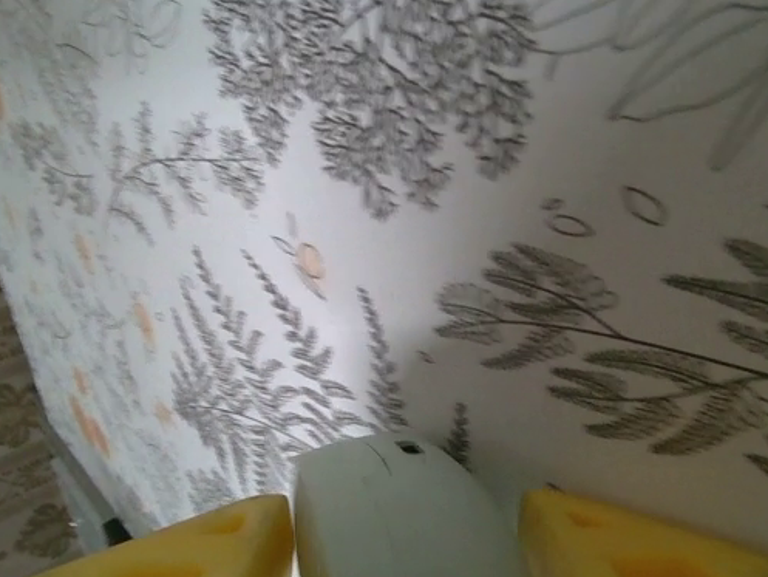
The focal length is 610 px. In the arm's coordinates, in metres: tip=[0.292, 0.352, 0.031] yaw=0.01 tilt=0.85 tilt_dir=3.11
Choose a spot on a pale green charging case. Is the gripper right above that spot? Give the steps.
Pale green charging case: pixel (396, 554)
Where the gripper would land: (406, 520)
Error right in the image: about 0.009 m
Error up in the image: about 0.007 m, after correcting for the viewing angle (in raw pixels, the point is below the landing spot)
Image right, in the arm's axes = (cos(yaw), sin(yaw)) = (cos(0.01), sin(0.01)) = (1.000, 0.010)
Image up, in the arm's axes = (-sin(yaw), cos(yaw)) = (-0.010, 1.000)
Move = error right * image right + error up * image up = 0.009 * (1.000, 0.010) + 0.007 * (-0.010, 1.000) = (0.009, 0.007) m
Target = tip + move = (0.292, 0.352) + (0.009, 0.007) = (0.301, 0.359) m
Length of the move = sqrt(0.009^2 + 0.007^2) = 0.011 m
Lined up (within 0.02 m)? 0.011 < 0.02, so yes
